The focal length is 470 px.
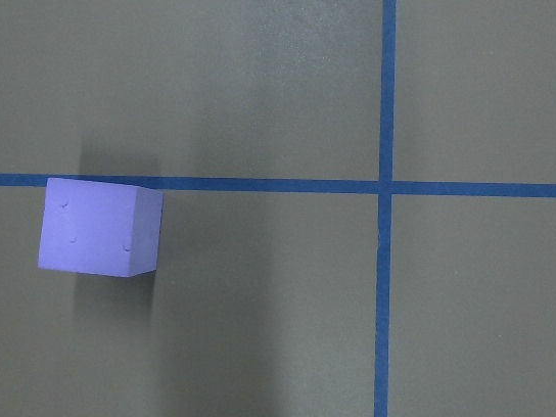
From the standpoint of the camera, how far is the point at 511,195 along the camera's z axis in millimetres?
356

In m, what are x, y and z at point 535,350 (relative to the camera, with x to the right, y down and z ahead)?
(0.191, 0.105, 0.351)

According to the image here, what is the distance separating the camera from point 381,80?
364 millimetres

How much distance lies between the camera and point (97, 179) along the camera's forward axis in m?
0.369

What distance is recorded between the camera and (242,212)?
1.192ft

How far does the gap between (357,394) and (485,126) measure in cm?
22.5

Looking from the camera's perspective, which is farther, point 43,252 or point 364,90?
point 364,90

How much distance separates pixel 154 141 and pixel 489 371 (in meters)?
0.308

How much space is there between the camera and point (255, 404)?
1.169ft

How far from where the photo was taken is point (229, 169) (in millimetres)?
365

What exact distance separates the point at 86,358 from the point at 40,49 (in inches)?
9.73

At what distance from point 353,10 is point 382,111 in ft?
0.271

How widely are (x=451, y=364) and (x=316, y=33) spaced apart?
0.272 m

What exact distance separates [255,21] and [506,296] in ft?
0.934

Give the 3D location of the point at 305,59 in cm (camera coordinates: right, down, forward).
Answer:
(2.1, -11.6, 36.7)

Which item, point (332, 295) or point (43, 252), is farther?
point (332, 295)

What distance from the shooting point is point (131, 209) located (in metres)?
0.307

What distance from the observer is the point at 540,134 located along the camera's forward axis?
1.173 feet

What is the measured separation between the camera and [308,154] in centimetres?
36.4

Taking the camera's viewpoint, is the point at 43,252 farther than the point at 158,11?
No

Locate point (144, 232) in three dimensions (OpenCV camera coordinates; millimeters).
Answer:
(-94, 17, 331)
